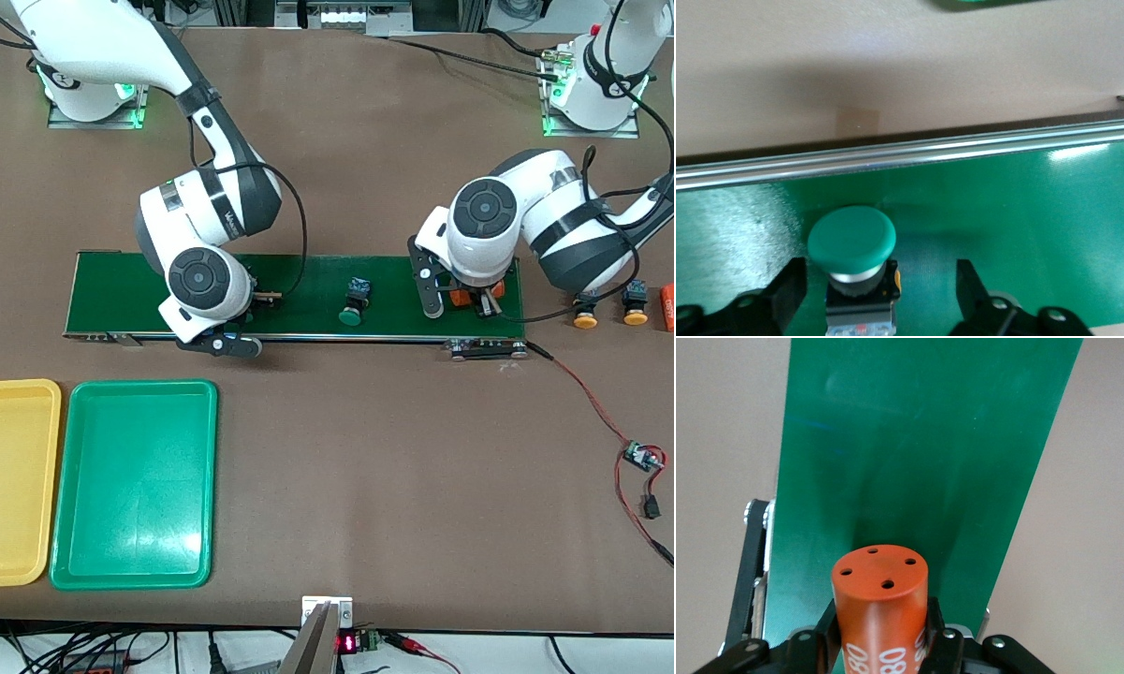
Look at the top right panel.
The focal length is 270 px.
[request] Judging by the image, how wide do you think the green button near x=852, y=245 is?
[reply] I'd say 4.2 cm.
